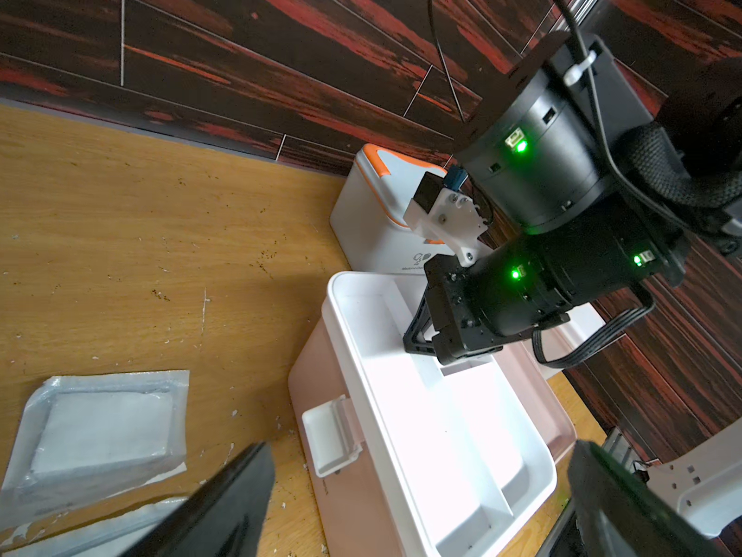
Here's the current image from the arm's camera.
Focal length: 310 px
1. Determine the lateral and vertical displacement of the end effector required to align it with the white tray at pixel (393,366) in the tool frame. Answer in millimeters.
To center the white tray at pixel (393,366) on the tool axis, the gripper moves 19 millimeters to the left and 95 millimeters down.
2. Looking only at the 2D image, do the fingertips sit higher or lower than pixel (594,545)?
The fingertips are higher in the 2D image.
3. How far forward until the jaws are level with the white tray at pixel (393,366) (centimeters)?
14.8 centimeters from the fingertips.
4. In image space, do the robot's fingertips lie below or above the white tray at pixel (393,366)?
In the photo, the robot's fingertips are below the white tray at pixel (393,366).
